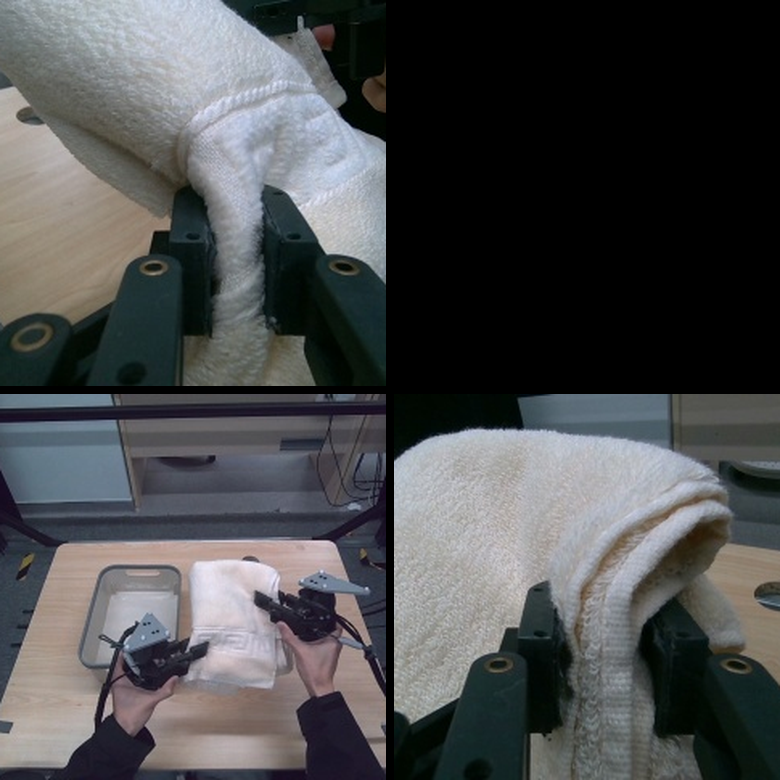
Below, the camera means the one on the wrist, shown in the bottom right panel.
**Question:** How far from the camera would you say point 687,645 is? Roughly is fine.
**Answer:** approx. 0.07 meters

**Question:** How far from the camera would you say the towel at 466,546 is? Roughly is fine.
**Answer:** approx. 0.10 meters

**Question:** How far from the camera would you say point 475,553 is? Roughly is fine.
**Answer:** approx. 0.10 meters

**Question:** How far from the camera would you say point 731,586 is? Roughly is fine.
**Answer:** approx. 0.41 meters

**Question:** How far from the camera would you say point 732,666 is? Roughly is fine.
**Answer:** approx. 0.07 meters

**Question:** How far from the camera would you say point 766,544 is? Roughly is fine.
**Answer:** approx. 1.40 meters

